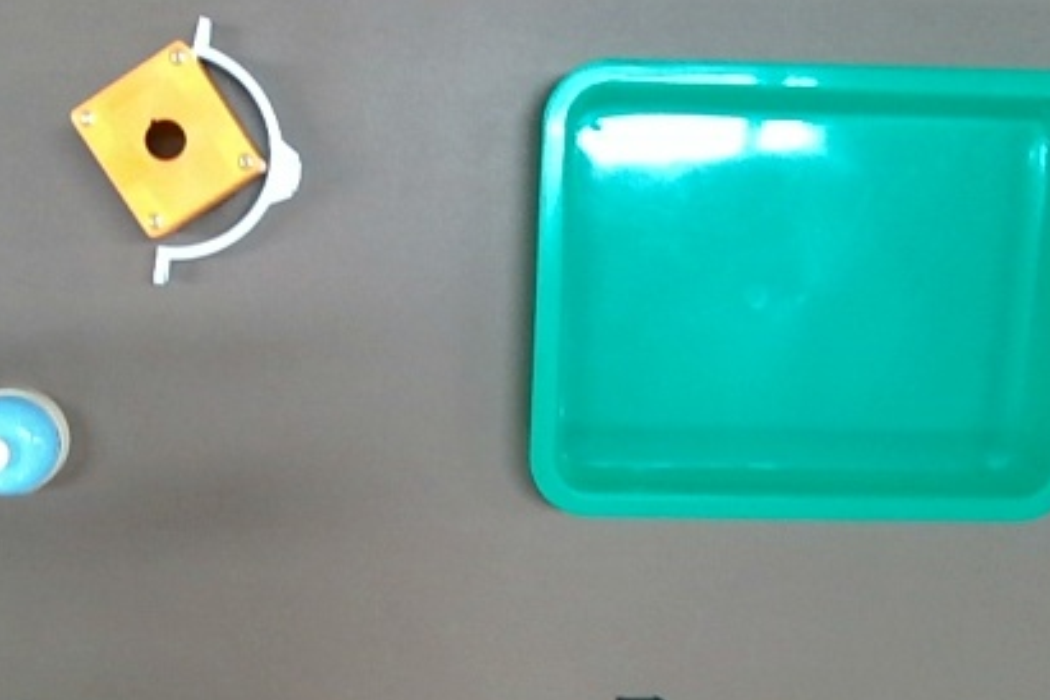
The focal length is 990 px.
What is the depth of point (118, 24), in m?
0.57
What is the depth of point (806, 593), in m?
0.62
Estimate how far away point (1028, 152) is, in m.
0.58
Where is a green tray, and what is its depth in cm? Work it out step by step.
Location: (823, 277)
Endpoints: (822, 516), (830, 66)
Apparent span = sqrt((830 - 822)**2 + (516 - 66)**2) = 450 px
Real span ~ 26.2 cm
Distance from the camera = focal length * real span / apparent span = 990 * 26.2 / 450 = 57.6 cm
